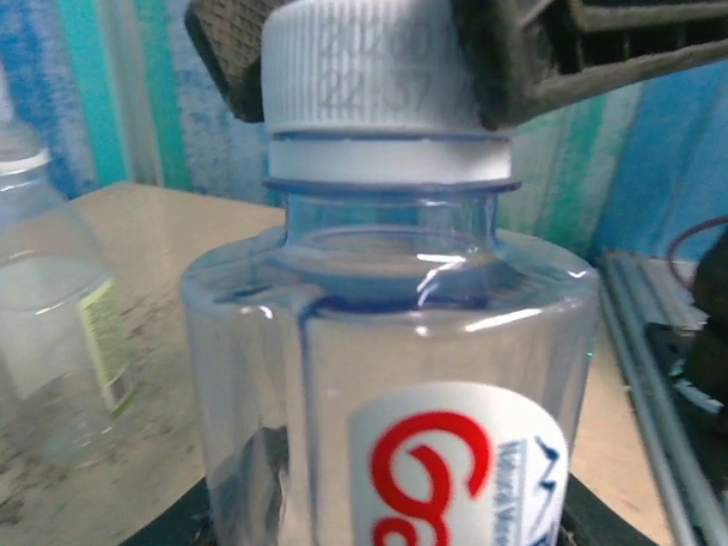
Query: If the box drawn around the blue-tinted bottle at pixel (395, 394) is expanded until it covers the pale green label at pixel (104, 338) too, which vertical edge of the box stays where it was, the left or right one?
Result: right
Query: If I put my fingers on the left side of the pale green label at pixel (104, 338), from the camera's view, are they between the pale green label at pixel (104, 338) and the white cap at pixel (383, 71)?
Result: no
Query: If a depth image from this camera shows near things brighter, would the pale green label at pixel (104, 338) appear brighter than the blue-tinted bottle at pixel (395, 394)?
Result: no
